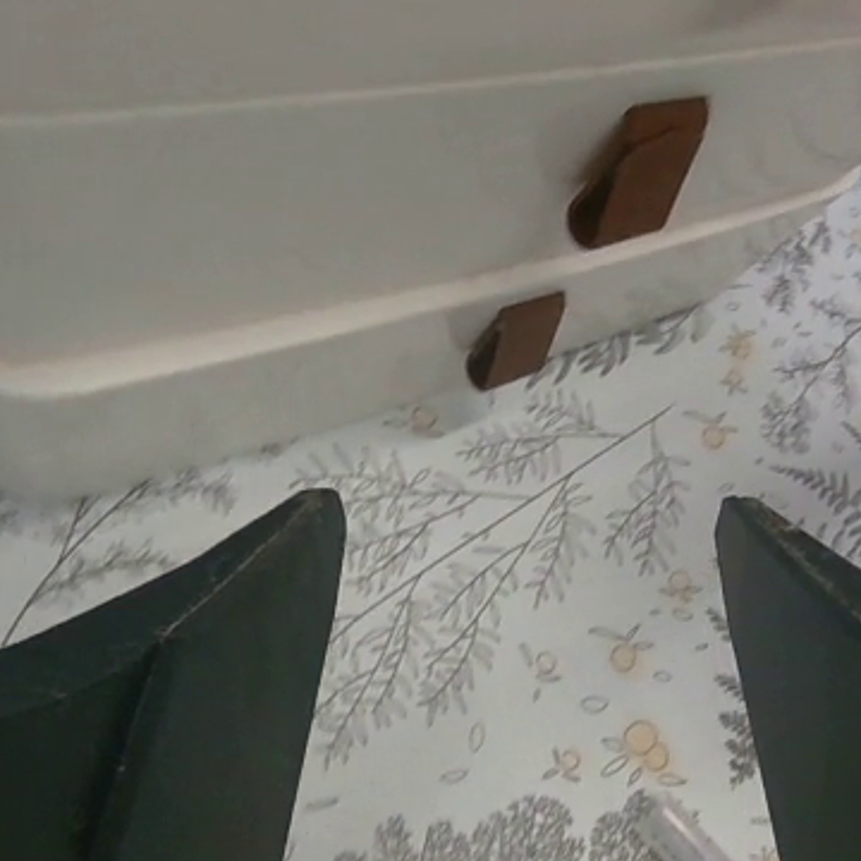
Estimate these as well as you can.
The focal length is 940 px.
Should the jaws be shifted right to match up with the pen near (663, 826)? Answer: Yes.
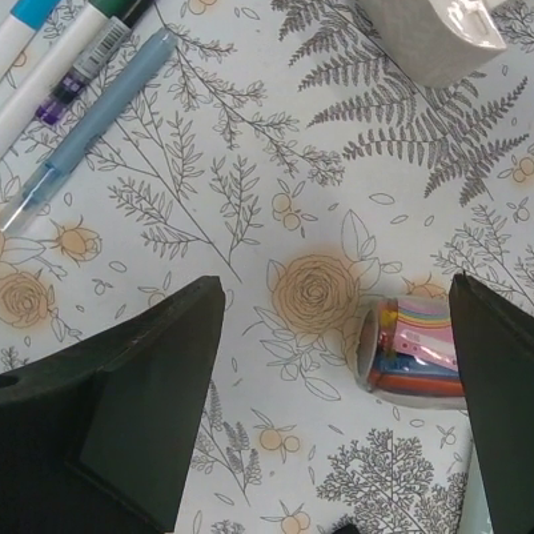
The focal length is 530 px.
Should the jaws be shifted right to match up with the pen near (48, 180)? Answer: No.
